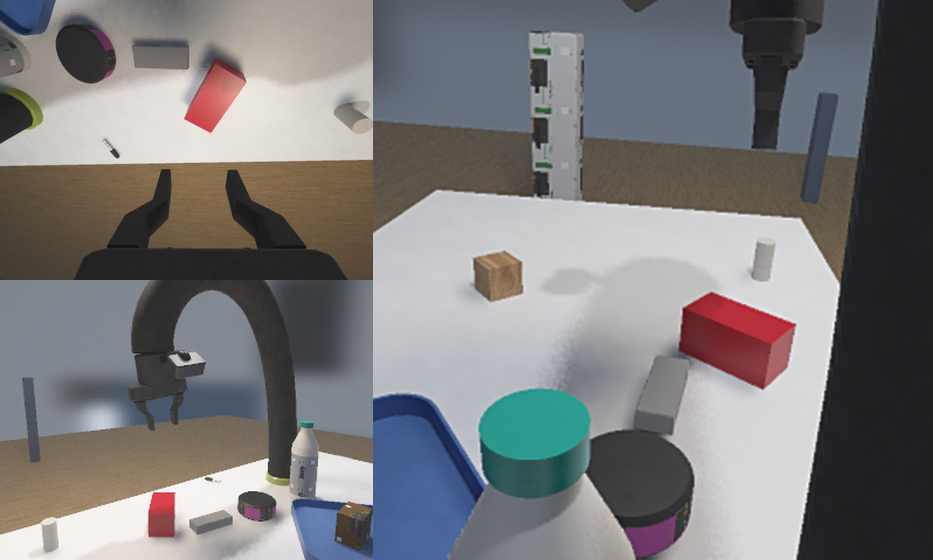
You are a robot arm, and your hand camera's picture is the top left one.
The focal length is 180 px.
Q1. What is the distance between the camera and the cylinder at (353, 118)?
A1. Depth: 26.4cm.

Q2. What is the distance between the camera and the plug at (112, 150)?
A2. The camera is 42.0cm from the plug at (112, 150).

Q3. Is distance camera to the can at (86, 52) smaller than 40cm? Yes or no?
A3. yes

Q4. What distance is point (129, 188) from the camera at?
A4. Depth: 153.3cm.

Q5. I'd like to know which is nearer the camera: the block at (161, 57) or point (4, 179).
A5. Closer: the block at (161, 57)

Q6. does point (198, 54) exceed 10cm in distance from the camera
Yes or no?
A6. yes

